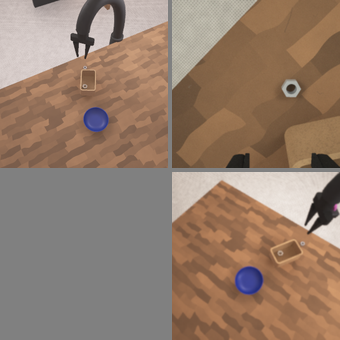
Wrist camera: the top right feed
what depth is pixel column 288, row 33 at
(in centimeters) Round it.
20 centimeters, roughly.
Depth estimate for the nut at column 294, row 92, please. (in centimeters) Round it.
Roughly 20 centimeters from the viewpoint.
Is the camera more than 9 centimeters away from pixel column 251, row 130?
Yep
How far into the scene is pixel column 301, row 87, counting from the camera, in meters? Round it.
Roughly 0.21 meters.
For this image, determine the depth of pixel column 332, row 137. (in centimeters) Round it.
I'd say 17 centimeters.
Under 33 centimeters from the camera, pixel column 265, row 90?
Yep
